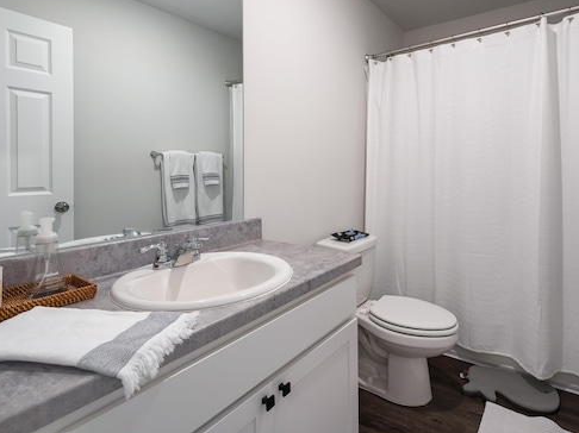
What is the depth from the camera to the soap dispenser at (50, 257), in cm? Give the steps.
Opposite edges: (40, 218), (54, 294)
Physical size across the line of sight ~ 20.2 cm
Apparent size = sqrt((54 - 40)**2 + (294 - 218)**2) = 77 px
Focal length ~ 330 px
Distance from the camera = focal length * physical size / apparent size = 330 * 20.2 / 77 = 86.6 cm
